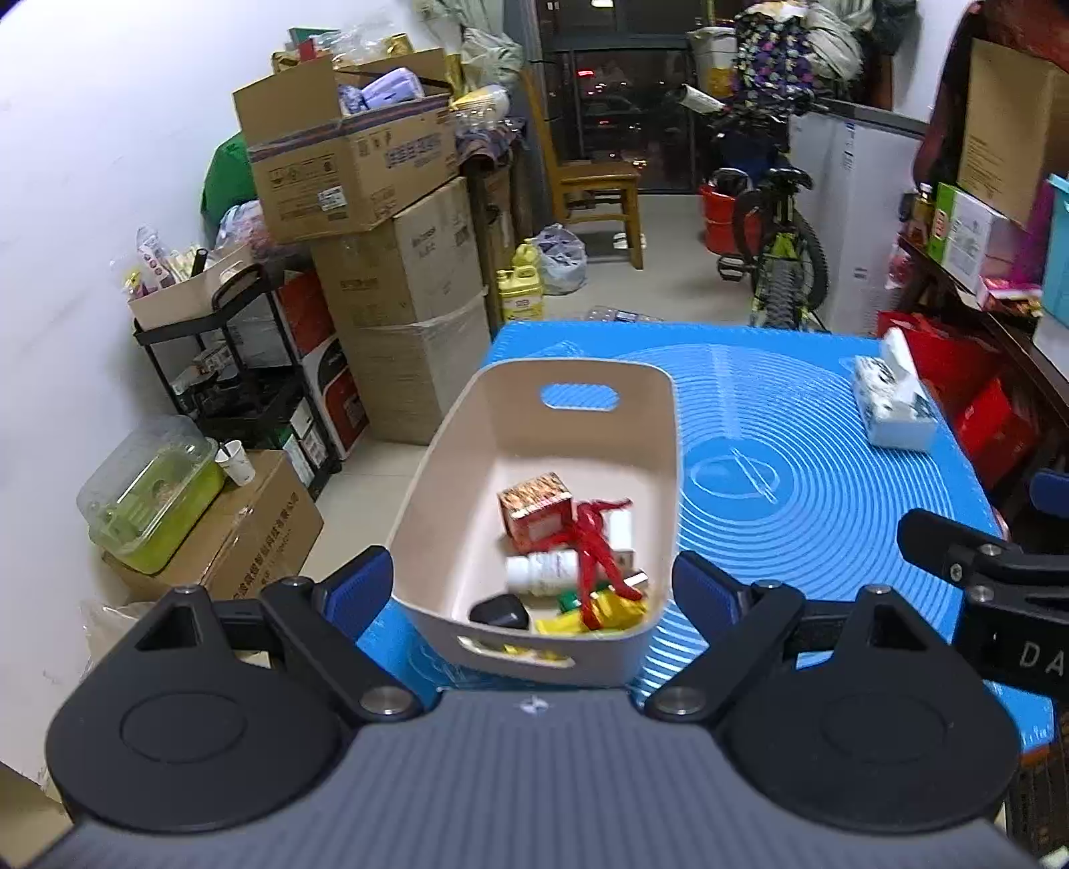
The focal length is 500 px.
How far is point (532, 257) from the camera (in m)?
1.85
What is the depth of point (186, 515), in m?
0.82
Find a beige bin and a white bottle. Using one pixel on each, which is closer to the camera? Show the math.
Beige bin: at (499, 436), depth ≈ 56.6 cm
White bottle: at (543, 574), depth ≈ 41.5 cm
Depths: 41.5 < 56.6
Answer: white bottle
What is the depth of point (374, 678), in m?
0.06
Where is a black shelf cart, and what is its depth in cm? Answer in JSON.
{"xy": [272, 394], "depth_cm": 104.9}
